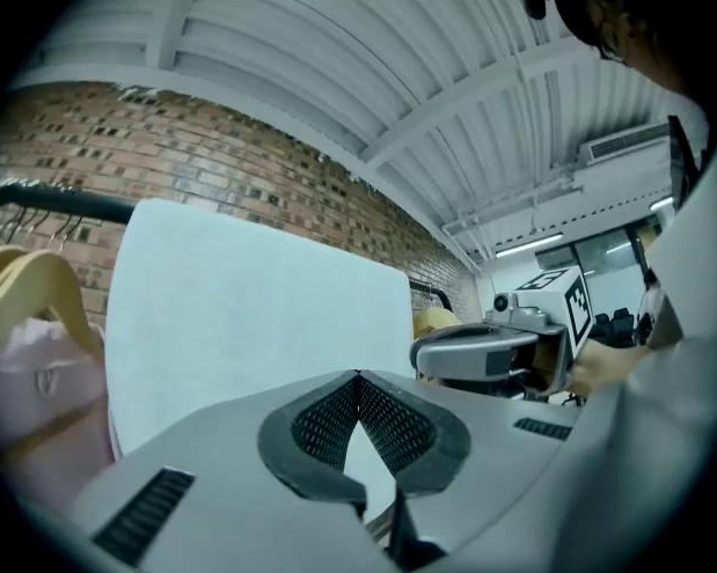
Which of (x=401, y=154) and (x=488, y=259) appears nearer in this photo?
(x=401, y=154)

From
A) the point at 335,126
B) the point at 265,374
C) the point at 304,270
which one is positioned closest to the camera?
the point at 265,374

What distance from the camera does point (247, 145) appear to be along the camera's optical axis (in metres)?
0.57

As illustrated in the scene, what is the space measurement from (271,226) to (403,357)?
62.4 cm

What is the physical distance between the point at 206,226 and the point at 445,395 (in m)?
0.21

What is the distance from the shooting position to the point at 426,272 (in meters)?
1.51

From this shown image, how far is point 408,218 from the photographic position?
1513 millimetres

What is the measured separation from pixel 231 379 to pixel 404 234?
1.44 m

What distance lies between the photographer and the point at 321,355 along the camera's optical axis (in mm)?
179

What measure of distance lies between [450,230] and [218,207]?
2.44 meters

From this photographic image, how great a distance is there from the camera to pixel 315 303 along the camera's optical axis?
0.19 metres

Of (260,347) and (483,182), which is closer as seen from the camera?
(260,347)

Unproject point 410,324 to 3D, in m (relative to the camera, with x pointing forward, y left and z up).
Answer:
(0.319, -0.098, -0.072)

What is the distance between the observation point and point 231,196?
504 millimetres

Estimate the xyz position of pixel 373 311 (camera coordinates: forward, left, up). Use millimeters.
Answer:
(252, -22, -37)

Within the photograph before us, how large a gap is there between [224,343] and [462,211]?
261.4 cm

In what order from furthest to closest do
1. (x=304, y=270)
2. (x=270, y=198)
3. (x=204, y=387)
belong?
(x=270, y=198), (x=304, y=270), (x=204, y=387)

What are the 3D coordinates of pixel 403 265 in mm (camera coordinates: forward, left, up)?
(1229, -324, 150)

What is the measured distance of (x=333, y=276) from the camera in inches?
8.50

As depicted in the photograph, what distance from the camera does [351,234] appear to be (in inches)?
35.74

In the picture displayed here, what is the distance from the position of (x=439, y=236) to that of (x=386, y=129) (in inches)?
55.99

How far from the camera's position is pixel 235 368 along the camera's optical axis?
119 millimetres

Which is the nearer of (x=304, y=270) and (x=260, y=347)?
(x=260, y=347)
